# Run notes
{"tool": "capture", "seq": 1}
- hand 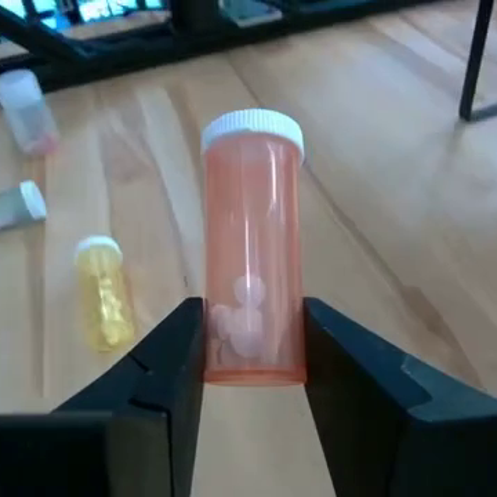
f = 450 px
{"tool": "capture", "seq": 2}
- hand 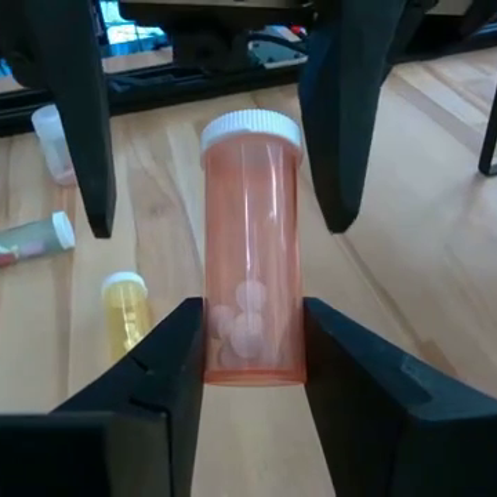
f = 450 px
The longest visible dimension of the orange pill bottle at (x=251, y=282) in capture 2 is 6.1 cm.
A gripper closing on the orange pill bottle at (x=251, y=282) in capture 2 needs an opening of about 2.1 cm.
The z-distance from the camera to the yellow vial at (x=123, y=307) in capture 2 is 26.0 cm.
